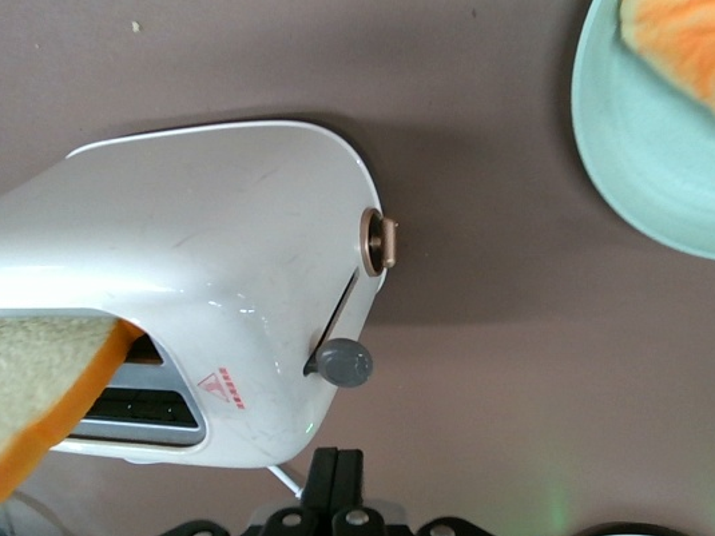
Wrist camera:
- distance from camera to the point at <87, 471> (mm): 656
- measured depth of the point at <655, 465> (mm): 396
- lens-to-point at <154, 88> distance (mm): 329
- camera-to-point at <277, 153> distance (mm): 268
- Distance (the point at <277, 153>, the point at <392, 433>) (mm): 291
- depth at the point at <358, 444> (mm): 479
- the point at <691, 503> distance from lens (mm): 411
